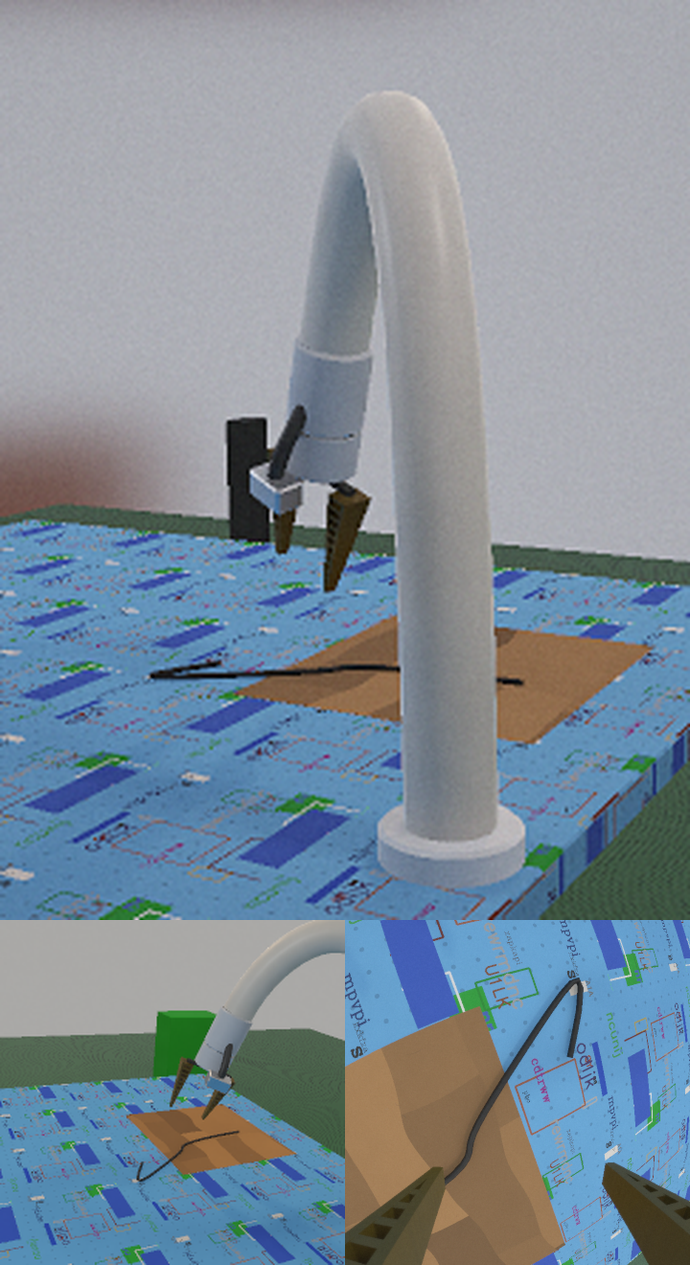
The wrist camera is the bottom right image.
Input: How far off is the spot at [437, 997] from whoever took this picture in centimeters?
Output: 14.8 cm.
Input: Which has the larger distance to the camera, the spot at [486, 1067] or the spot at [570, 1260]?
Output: The spot at [570, 1260].
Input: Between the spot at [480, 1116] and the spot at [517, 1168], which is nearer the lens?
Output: The spot at [480, 1116].
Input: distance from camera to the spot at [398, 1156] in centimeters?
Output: 16.0 cm.
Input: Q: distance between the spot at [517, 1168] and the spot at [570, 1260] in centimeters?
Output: 21.1 cm.
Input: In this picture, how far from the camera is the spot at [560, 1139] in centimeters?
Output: 21.6 cm.
